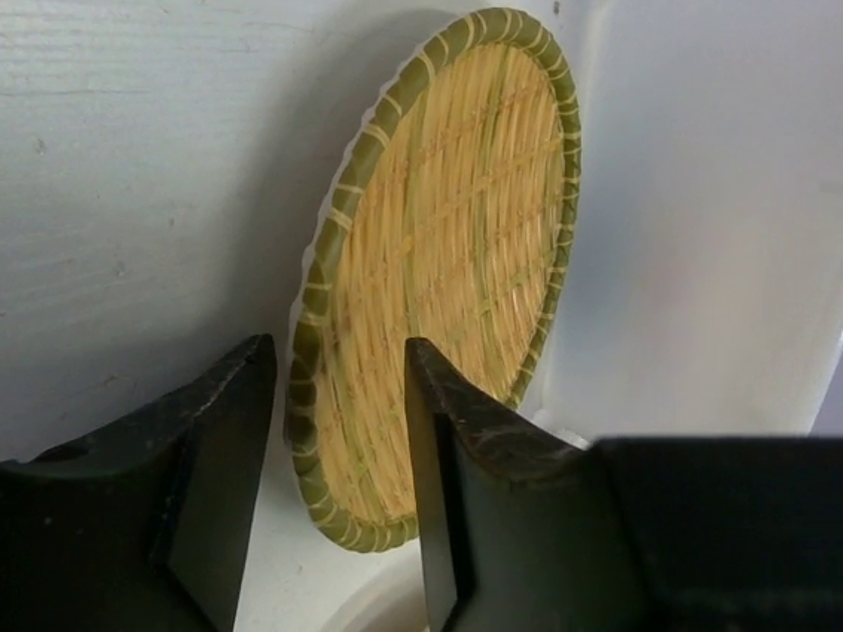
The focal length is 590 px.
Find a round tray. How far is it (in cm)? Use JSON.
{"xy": [445, 240], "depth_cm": 19.9}
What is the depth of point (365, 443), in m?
0.182
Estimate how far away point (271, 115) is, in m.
0.132
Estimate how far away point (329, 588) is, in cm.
21.3
